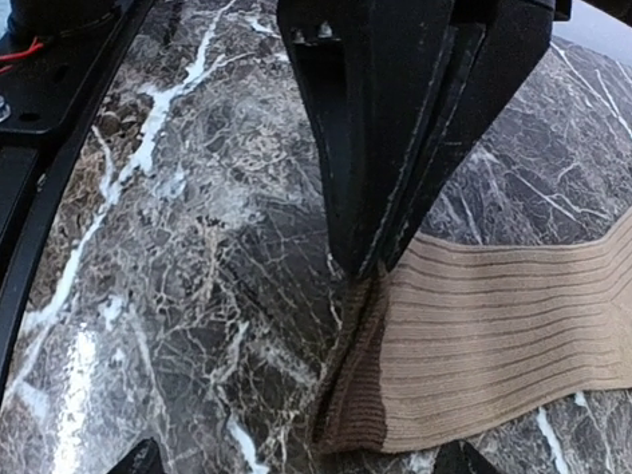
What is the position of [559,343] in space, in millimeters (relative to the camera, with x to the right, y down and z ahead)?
(106, 46, 177)

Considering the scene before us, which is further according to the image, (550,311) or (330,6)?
(550,311)

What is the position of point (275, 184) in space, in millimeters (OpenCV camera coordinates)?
(-17, -23, 195)

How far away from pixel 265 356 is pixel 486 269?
0.10 metres

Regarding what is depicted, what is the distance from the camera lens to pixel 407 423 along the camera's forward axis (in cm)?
14.6

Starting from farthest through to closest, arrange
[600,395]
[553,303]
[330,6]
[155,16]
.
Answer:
[155,16] → [553,303] → [600,395] → [330,6]

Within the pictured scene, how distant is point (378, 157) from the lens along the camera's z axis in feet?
0.32

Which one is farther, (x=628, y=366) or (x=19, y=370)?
(x=628, y=366)

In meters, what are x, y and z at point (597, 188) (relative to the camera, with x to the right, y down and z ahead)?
(0.181, -0.031, 0.257)

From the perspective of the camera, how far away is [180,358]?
14.2cm

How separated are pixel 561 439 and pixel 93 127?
9.57 inches

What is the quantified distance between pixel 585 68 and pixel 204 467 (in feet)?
1.50

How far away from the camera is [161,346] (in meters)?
0.14

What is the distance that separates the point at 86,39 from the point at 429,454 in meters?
0.26

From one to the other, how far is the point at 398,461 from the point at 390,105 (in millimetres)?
112

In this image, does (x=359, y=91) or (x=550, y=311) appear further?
(x=550, y=311)

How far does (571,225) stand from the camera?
227 mm

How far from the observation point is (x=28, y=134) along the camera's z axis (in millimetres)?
172

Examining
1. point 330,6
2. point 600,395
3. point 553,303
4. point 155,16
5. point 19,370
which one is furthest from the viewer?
point 155,16

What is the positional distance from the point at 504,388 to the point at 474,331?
26 millimetres

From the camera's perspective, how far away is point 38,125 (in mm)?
174

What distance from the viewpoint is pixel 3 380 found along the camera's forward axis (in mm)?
121

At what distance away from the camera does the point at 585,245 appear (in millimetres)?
218
